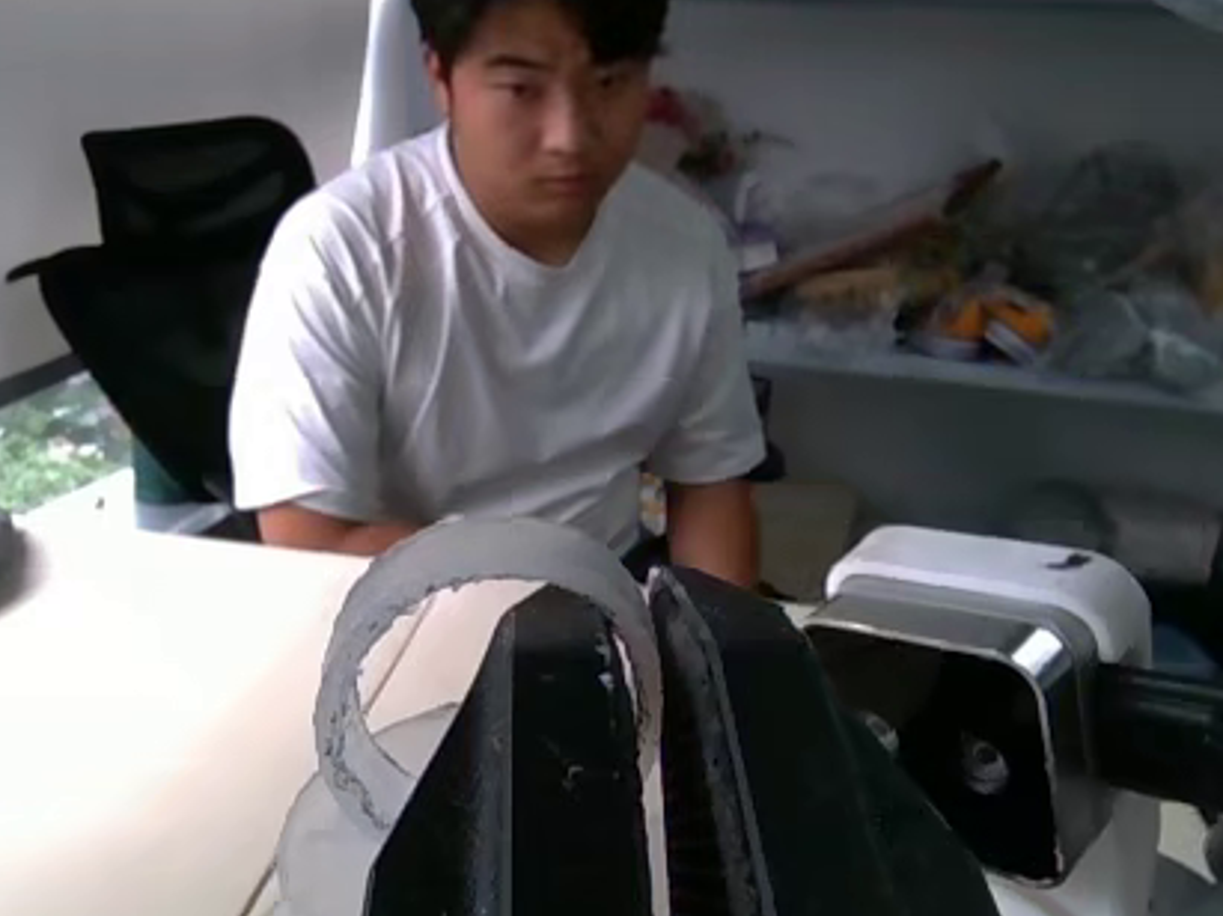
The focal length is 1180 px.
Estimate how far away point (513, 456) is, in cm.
104.6
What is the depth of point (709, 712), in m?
0.08
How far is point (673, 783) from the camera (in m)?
0.08
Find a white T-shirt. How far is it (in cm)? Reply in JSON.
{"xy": [435, 373], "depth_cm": 98.6}
